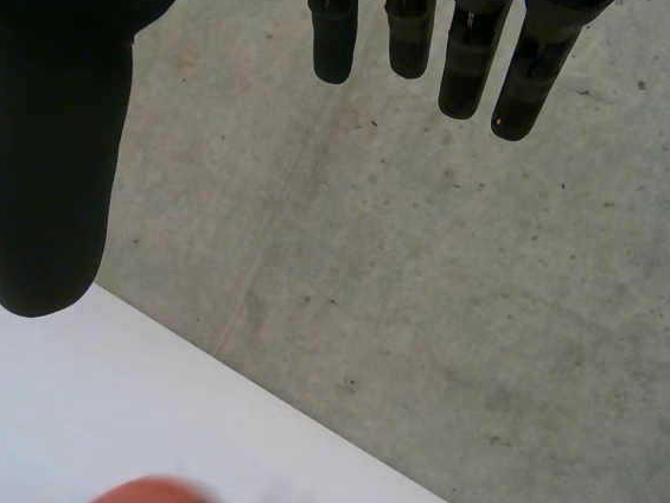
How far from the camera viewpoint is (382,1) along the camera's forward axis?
2.197 feet

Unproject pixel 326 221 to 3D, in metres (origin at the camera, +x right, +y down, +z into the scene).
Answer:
(-0.013, -0.045, 0.689)

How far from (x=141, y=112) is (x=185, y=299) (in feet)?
1.06

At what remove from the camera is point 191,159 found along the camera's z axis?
745 millimetres

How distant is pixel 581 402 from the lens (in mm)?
606

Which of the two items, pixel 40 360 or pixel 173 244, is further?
pixel 173 244

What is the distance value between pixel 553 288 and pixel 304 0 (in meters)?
0.55

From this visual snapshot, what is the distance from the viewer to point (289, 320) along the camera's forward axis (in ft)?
2.30

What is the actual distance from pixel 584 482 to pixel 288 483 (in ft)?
1.24

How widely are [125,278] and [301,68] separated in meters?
0.45

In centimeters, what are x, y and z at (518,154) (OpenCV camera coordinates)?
(24.3, -12.8, 62.4)

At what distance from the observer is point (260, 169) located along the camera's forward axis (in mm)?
715

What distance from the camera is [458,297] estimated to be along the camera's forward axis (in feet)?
2.11

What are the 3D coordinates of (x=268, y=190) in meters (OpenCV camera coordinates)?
(-0.102, -0.094, 0.712)

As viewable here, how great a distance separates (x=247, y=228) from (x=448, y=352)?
347 mm

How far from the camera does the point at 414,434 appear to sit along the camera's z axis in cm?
65.7

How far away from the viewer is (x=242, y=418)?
1.961 feet

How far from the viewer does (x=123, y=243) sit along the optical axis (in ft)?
2.54

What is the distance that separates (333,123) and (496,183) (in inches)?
9.62
